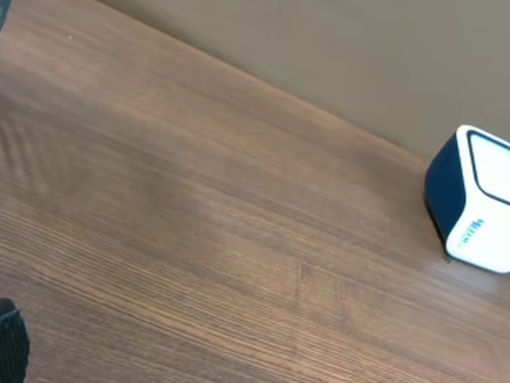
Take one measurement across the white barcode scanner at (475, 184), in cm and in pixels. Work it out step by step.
Real size ≈ 14.5 cm
Endpoints: (461, 126), (497, 271)
Size in pixels = sqrt((497 - 461)^2 + (271 - 126)^2) = 149 px
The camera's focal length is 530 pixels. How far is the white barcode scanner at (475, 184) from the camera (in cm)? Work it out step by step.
Distance = focal length * real size / size in pixels = 530 * 14.5 / 149 = 51.6 cm
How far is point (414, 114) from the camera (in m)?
0.638
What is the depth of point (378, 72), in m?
0.617
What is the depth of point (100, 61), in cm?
48.8
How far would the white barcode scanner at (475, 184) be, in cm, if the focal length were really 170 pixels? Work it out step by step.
Distance = focal length * real size / size in pixels = 170 * 14.5 / 149 = 16.5 cm
